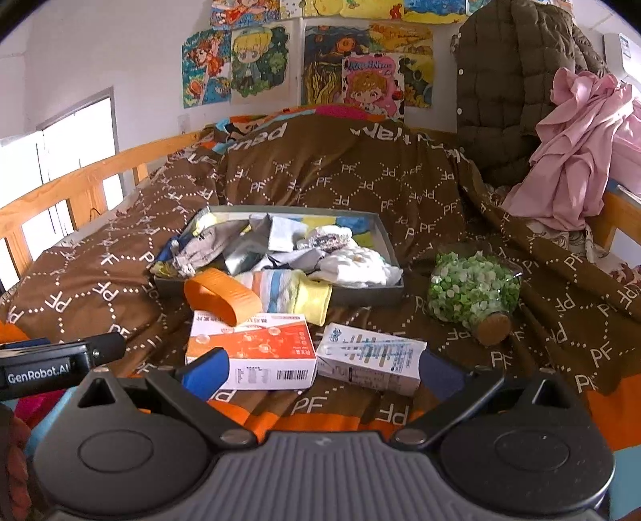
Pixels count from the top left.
In this picture, how far from the camera is the grey tray at x=360, y=294? approx. 38.1 cm
I'm trying to figure out how much farther back point x=450, y=182 is than the orange-and-white box at x=250, y=353. Any idea? approx. 34.3 cm
Point x=326, y=164 or point x=361, y=346: which one is farther away from the camera? point x=326, y=164
How far back from the lens is the white-blue box at x=370, y=356? approx. 29.9 cm
how far away is point x=533, y=182 from the camera in this shot approx. 46.4 cm
